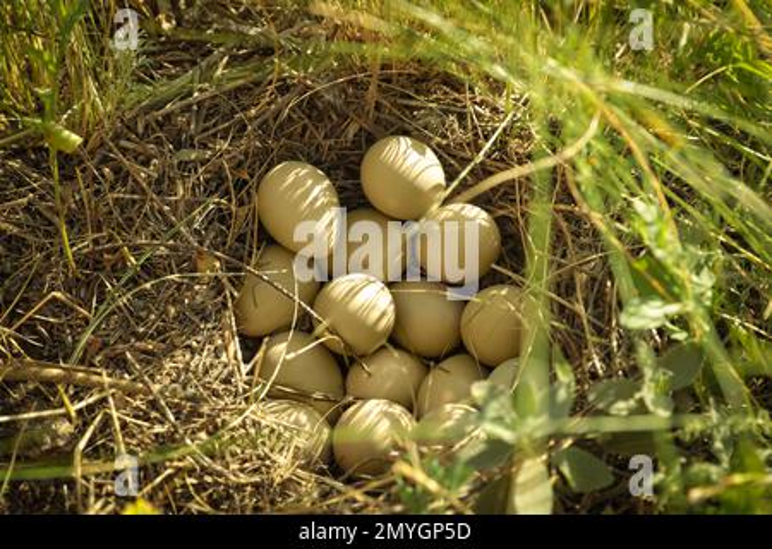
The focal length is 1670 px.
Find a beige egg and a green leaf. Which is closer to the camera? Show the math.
Beige egg: pixel (299, 206), depth ≈ 75.6 cm
Green leaf: pixel (649, 313), depth ≈ 61.9 cm
Compare the depths: 61.9 < 75.6
Closer to the camera: green leaf
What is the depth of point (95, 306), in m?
0.73
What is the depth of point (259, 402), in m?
0.72
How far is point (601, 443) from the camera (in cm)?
63.9
